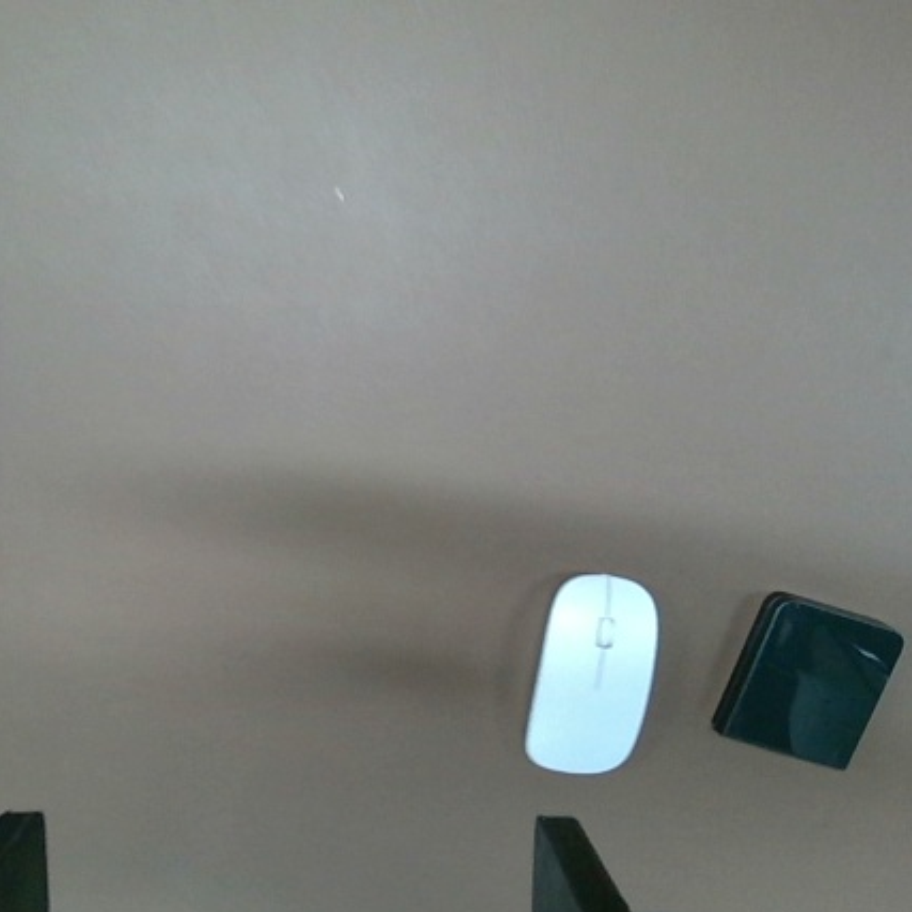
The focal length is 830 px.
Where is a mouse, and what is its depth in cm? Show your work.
Location: (601, 639)
Endpoints: (576, 772), (612, 577)
Size in the image = sqrt((612 - 576)^2 + (772 - 577)^2) = 198 px
Actual size: about 11.1 cm
Distance = focal length * actual size / size in the image = 830 * 11.1 / 198 = 46.5 cm
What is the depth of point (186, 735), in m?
0.463
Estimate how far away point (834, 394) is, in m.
0.416
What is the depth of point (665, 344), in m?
0.412
